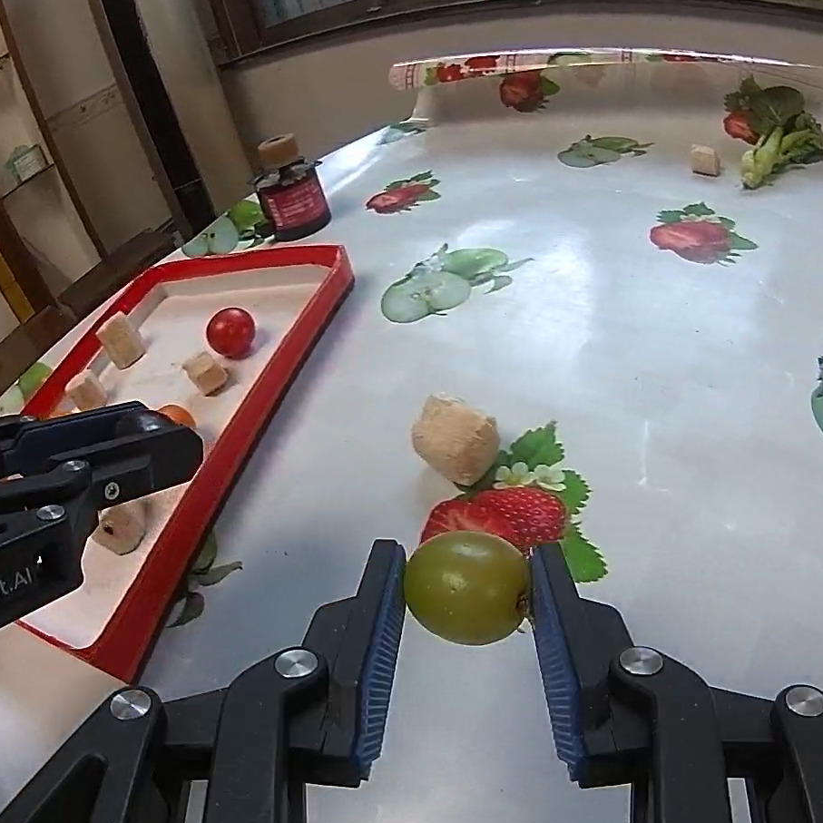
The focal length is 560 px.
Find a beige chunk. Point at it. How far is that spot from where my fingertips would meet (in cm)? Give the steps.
Where the fingertips would meet: at (467, 567), depth ≈ 12.9 cm
Beige chunk: at (455, 437), depth ≈ 22.5 cm
Ahead = object depth − fingertip depth = 22.5 − 12.9 = 9.6 cm
Right of the fingertips ≈ -0.4 cm
Down from the fingertips ≈ -2.7 cm
Distance = √(ahead² + right² + down²) = √(9.6² + (-0.4)² + (-2.7)²) = 10.0 cm
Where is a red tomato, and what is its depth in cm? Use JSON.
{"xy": [229, 331], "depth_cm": 32.7}
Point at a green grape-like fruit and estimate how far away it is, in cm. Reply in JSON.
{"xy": [465, 584], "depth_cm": 11.4}
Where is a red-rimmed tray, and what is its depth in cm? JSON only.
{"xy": [183, 302], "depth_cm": 41.5}
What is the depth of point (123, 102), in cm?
151.7
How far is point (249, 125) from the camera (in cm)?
194.5
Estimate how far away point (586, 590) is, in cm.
19.4
